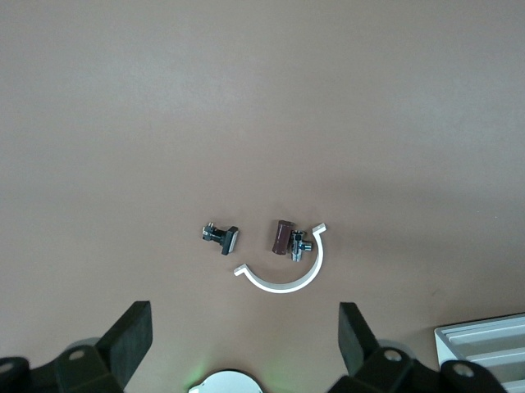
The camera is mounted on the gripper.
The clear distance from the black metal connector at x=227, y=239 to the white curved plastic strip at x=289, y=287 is 0.04m.
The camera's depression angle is 78°.
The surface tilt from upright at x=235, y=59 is 90°.
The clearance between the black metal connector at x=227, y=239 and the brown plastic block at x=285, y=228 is 0.07m.
